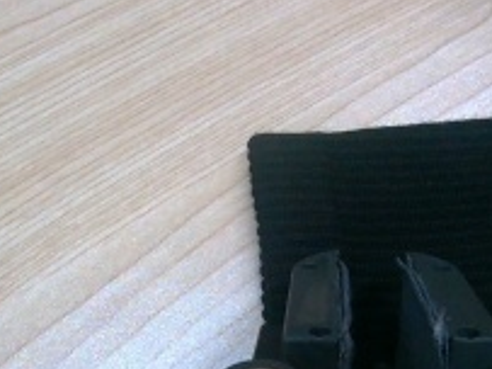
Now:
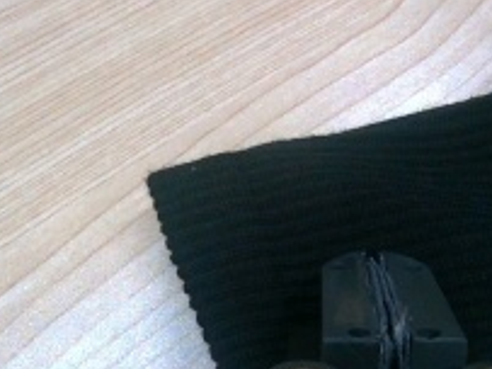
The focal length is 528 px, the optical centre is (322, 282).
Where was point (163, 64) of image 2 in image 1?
[260, 62]
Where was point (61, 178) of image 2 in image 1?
[161, 172]
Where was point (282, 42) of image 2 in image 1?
[378, 43]
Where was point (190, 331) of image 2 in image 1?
hidden
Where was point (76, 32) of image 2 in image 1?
[171, 30]
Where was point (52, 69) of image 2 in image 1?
[148, 65]
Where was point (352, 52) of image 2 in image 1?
[450, 54]
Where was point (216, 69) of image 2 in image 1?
[313, 68]
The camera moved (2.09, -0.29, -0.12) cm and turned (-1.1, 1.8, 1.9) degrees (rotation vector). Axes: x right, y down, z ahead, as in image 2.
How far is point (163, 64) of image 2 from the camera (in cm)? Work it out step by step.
Match in image 1: (260, 62)
Lens distortion: small
Corrected for the turn = (260, 62) rotated by (1.1, -1.8, -1.9) degrees = (235, 51)
Parallax in x = 235 - 163 = 72 px
Pixels from centre = 235 - 322 = -87 px
Depth = (focal length * move right - pixels from centre * move ahead) / parallax = (528 * 2.09 - (-87) * (-0.12)) / 72 = (1103.52 - 10.44) / 72 = 1093.08 / 72 = 15.2 cm
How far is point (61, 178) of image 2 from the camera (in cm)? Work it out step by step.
Match in image 1: (161, 172)
Lens distortion: small
Corrected for the turn = (161, 172) rotated by (1.1, -1.8, -1.9) degrees = (138, 166)
Parallax in x = 138 - 61 = 77 px
Pixels from centre = 138 - 322 = -184 px
Depth = (focal length * move right - pixels from centre * move ahead) / parallax = (528 * 2.09 - (-184) * (-0.12)) / 77 = (1103.52 - 22.08) / 77 = 1081.44 / 77 = 14.0 cm
